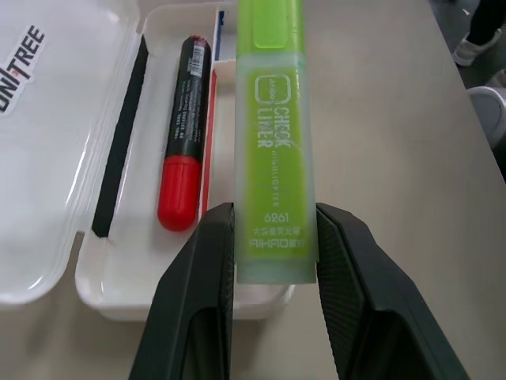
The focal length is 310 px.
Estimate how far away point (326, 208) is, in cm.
9.5
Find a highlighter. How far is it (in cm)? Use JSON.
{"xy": [275, 150], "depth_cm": 9.7}
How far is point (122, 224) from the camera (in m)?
0.148
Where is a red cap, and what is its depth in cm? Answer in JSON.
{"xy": [179, 197], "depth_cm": 13.4}
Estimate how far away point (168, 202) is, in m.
0.134
